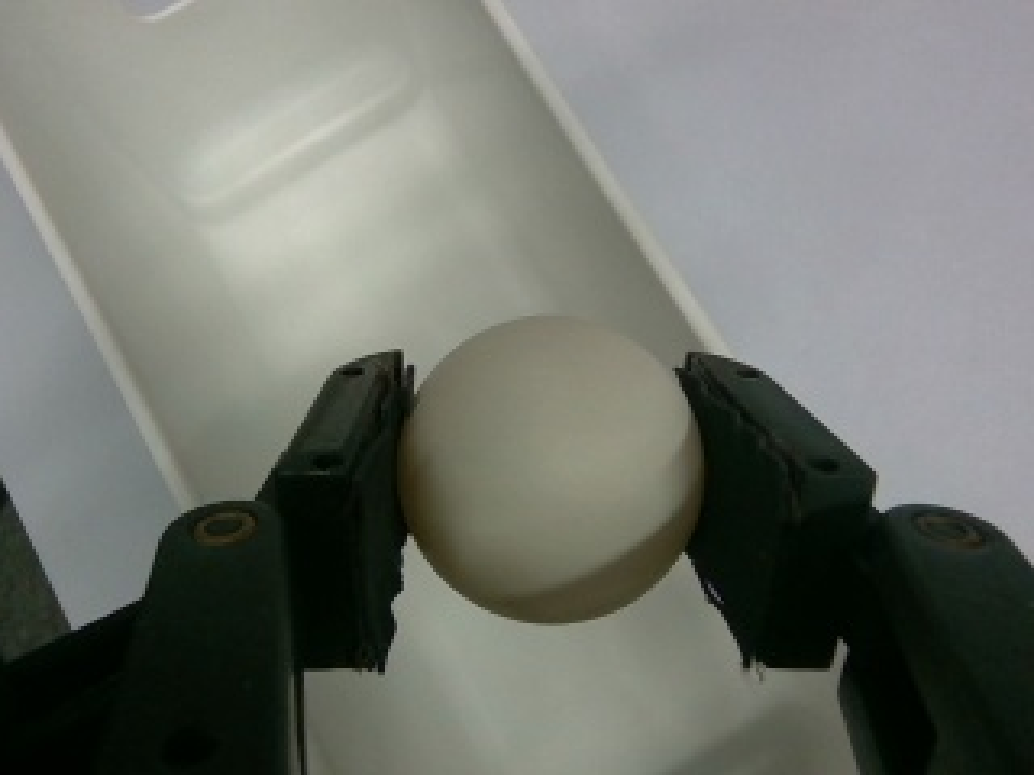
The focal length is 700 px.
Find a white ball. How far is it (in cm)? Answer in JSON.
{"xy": [547, 469], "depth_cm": 8.6}
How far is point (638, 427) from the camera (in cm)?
9.0
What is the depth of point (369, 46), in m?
0.225
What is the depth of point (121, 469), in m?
0.227
